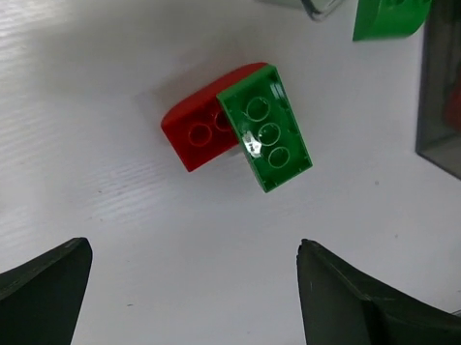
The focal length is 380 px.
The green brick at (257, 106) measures 3.1 cm across.
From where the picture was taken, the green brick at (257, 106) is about 19.8 cm away.
